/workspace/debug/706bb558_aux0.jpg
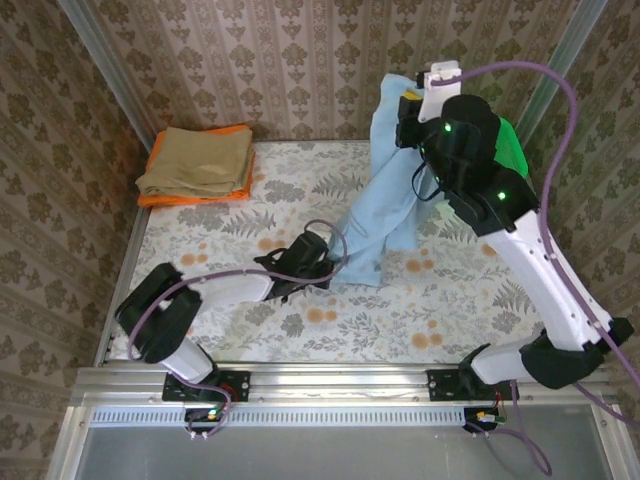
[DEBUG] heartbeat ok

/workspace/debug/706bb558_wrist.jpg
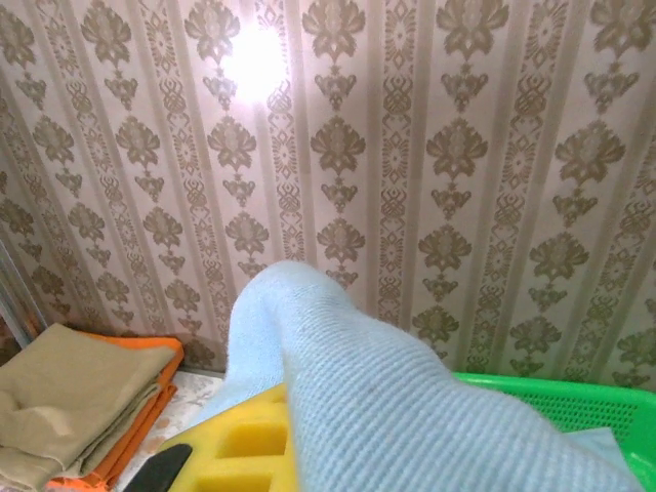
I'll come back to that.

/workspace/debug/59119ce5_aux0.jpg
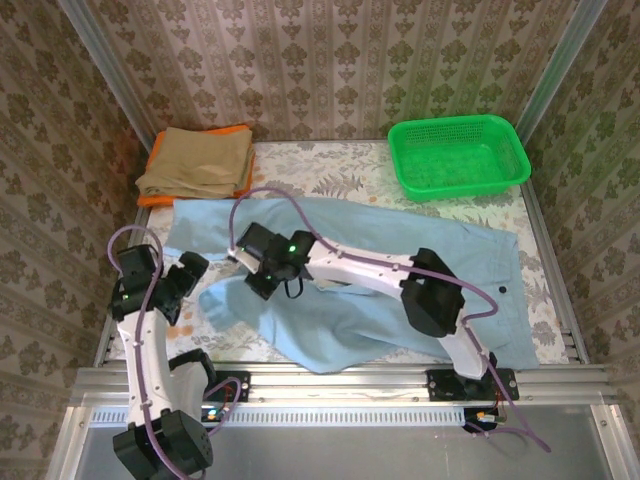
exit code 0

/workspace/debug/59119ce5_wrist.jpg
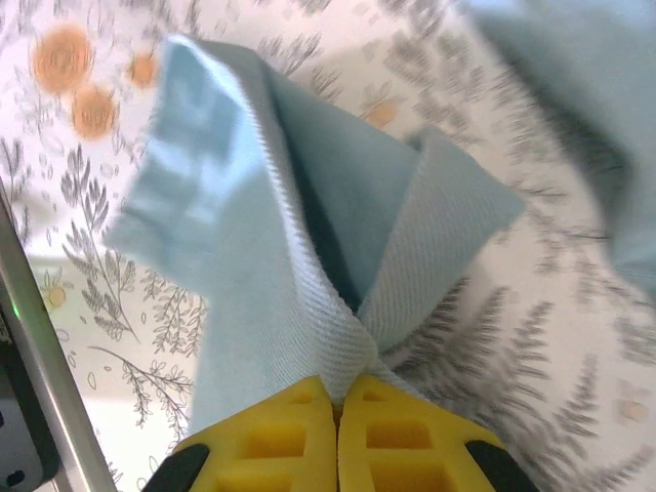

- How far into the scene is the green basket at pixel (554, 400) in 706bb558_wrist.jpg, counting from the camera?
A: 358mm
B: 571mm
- B
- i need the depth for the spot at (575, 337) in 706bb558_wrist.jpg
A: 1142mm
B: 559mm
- B
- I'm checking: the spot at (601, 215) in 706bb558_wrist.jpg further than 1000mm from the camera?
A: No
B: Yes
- A
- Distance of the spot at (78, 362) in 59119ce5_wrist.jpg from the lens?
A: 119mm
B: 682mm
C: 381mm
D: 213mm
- D
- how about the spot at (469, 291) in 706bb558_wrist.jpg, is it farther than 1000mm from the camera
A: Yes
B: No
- B
